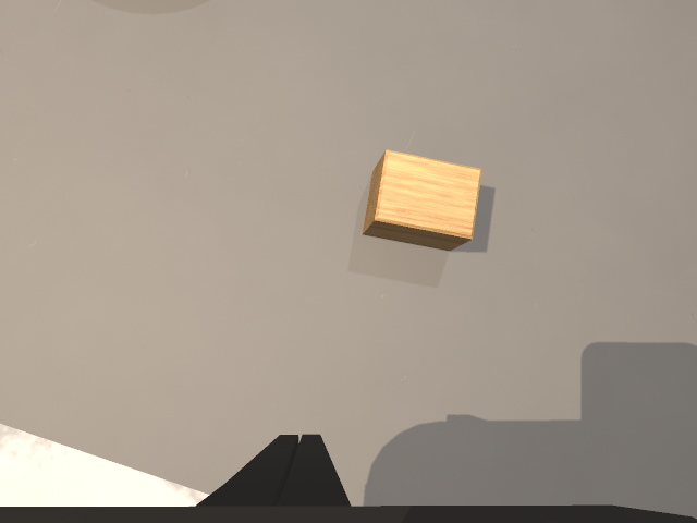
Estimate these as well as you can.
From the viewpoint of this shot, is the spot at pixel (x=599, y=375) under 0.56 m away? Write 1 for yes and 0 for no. 1
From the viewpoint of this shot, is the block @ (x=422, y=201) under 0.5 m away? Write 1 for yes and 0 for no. 1
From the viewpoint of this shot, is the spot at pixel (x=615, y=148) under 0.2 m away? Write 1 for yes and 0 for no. 0
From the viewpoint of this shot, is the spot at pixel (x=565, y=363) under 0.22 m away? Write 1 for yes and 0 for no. 0
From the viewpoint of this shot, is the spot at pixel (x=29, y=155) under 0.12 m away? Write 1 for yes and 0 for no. 0
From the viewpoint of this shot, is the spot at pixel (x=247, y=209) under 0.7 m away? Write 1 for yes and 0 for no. 1
